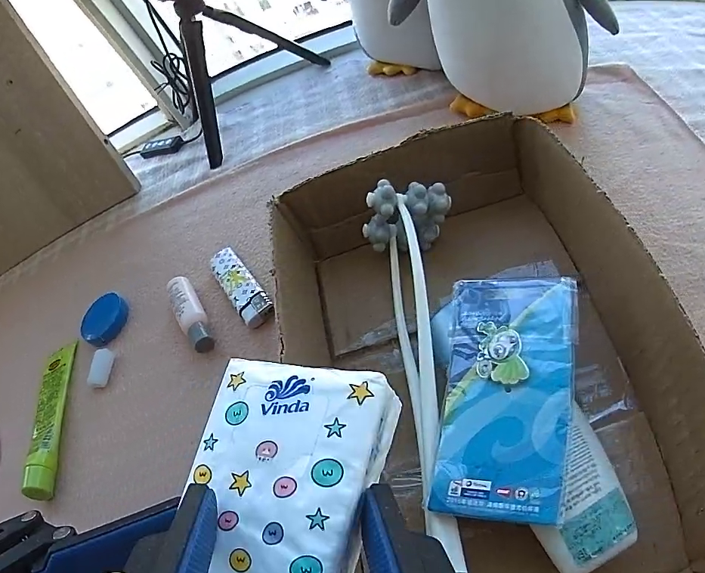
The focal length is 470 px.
I'd like the distance from the camera to the spot at pixel (x=248, y=419).
a) 12.6 centimetres
b) 5.3 centimetres
c) 8.2 centimetres

a)

How far off is the spot at pixel (x=172, y=548) from whoever took this picture?
a) 1.7 centimetres
b) 3.6 centimetres
c) 7.7 centimetres

c)

Checking: how far is the spot at pixel (x=289, y=512) from my camera right now?
a) 10.7 centimetres
b) 6.8 centimetres

a)

Which is closer: the spot at pixel (x=372, y=44), the spot at pixel (x=624, y=245)?
a) the spot at pixel (x=624, y=245)
b) the spot at pixel (x=372, y=44)

a)

How far off is the spot at pixel (x=275, y=41) from whoever took this picture?
a) 47.4 centimetres
b) 101.5 centimetres

a)

